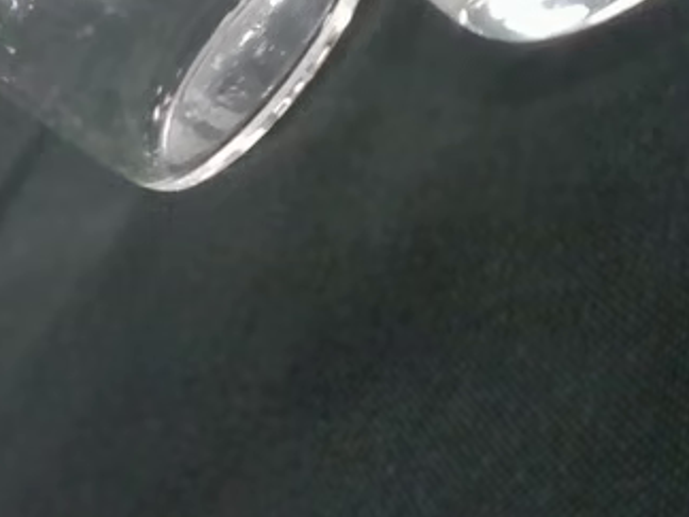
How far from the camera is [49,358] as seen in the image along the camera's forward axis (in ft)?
0.727

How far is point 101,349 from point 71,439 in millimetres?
17

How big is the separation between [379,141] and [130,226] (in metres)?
0.071

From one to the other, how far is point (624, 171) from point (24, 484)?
11.2 cm

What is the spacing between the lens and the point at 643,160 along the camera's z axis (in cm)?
12.7

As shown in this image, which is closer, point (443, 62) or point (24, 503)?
point (443, 62)

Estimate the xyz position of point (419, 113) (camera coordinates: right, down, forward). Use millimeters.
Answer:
(10, -19, 169)

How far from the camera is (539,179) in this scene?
13.9cm

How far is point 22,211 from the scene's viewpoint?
11.39 inches

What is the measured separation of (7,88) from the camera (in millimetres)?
216

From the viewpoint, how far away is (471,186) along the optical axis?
0.488 ft

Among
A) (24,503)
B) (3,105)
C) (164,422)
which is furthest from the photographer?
(3,105)

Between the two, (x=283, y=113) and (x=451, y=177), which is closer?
(x=451, y=177)

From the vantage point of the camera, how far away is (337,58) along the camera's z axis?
200mm

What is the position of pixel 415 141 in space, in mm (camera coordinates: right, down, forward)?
(9, -15, 165)

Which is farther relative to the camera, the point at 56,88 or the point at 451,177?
the point at 56,88

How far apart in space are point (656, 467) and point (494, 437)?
0.065 feet

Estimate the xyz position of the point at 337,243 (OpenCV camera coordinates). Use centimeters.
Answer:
(-0.1, -0.2, 16.6)

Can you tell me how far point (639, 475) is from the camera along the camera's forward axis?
0.345ft

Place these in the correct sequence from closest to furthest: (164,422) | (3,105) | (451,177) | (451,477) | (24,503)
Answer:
(451,477) < (451,177) < (164,422) < (24,503) < (3,105)

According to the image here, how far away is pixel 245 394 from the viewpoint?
162mm

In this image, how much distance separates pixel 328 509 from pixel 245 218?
0.068m

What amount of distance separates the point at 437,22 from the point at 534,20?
0.102 feet
